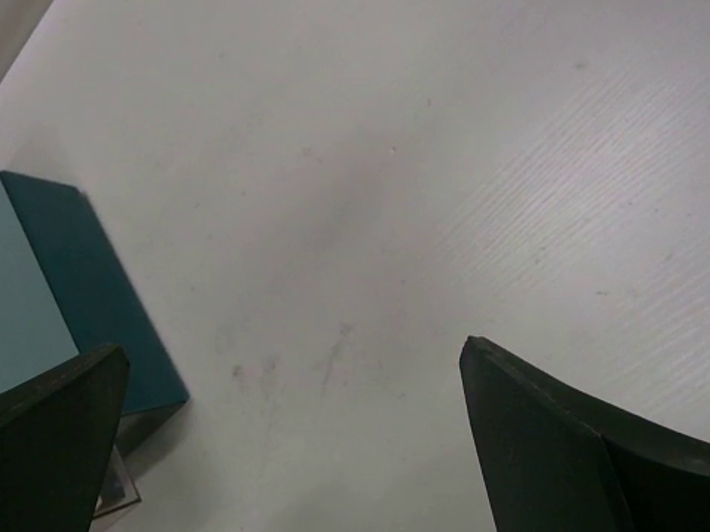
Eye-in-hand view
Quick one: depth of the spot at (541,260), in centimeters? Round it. 35cm
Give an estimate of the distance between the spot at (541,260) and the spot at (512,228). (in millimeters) 26mm
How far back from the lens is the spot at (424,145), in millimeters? 389mm
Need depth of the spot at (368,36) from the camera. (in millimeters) 413mm
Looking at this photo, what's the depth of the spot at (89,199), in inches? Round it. 21in
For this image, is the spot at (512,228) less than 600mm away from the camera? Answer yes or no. yes
